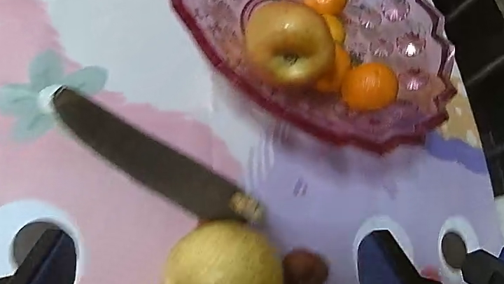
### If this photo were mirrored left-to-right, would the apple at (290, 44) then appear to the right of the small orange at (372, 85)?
Yes.

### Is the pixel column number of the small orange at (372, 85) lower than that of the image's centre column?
No.

